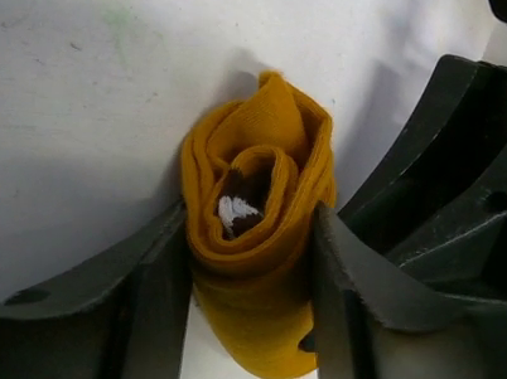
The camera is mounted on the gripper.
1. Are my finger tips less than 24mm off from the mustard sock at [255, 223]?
yes
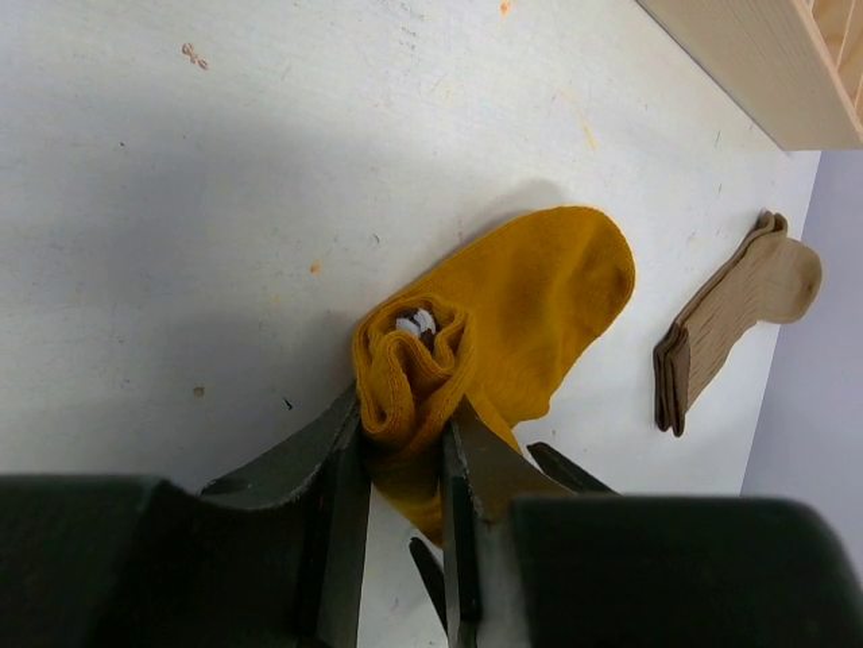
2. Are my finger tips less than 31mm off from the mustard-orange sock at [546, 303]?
no
